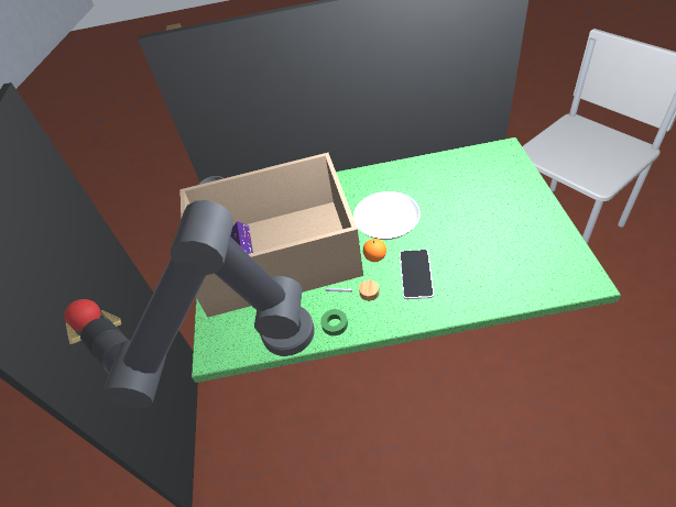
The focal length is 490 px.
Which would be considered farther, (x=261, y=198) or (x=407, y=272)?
(x=261, y=198)

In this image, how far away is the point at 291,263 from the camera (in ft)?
3.742

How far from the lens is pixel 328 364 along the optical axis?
2110mm

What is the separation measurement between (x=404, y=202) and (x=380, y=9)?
1.635 ft

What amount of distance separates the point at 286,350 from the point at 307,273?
0.638 feet

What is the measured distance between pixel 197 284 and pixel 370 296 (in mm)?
426

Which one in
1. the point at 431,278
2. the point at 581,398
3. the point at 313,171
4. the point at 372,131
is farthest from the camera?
the point at 581,398

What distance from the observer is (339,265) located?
1.187 m

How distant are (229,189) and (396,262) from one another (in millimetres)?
480

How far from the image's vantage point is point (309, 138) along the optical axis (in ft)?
4.966

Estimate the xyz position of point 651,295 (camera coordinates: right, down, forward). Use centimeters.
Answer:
(135.4, 18.1, 214.2)

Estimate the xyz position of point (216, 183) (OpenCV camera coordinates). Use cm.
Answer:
(-31.7, -18.3, 128.2)

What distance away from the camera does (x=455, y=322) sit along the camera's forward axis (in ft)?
3.663

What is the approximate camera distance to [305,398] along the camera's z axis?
201.9 centimetres

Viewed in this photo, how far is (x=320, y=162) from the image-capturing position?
51.70 inches

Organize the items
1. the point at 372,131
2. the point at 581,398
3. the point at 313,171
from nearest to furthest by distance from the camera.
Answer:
1. the point at 313,171
2. the point at 372,131
3. the point at 581,398

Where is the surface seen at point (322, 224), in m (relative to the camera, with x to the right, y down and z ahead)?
(-0.044, -0.079, 1.371)

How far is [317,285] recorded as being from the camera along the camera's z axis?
1221 mm

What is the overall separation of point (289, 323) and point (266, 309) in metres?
0.055

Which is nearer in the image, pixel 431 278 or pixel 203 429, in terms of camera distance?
pixel 431 278

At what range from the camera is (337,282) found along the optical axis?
1.230 m

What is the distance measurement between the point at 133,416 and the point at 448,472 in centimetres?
109.4

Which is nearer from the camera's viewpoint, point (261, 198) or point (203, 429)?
point (261, 198)
